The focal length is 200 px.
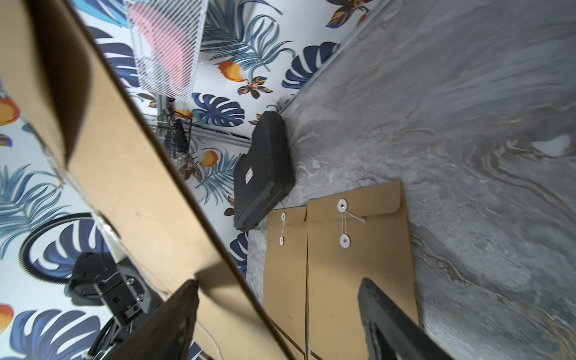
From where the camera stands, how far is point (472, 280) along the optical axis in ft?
0.73

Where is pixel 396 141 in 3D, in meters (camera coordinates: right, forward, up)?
(0.190, 0.326, 0.053)

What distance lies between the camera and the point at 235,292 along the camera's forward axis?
0.271ft

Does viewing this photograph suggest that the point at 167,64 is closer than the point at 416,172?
No

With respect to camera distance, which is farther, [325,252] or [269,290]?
[269,290]

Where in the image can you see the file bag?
[140, 187]

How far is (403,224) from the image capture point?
296mm

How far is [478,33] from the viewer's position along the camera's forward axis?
0.25 meters

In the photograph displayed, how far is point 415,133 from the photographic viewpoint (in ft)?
0.98

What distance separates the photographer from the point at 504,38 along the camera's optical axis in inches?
8.97

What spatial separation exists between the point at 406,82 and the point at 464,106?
0.319 feet

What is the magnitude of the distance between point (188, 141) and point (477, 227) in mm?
810

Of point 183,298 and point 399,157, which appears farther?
point 399,157

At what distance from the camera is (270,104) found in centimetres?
76.8

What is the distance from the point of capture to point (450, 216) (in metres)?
0.25

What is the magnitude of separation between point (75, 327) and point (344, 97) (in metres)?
0.97

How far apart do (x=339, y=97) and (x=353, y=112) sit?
0.221ft

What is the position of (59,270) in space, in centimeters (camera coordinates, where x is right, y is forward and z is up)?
(-67.2, 61.5, -26.9)
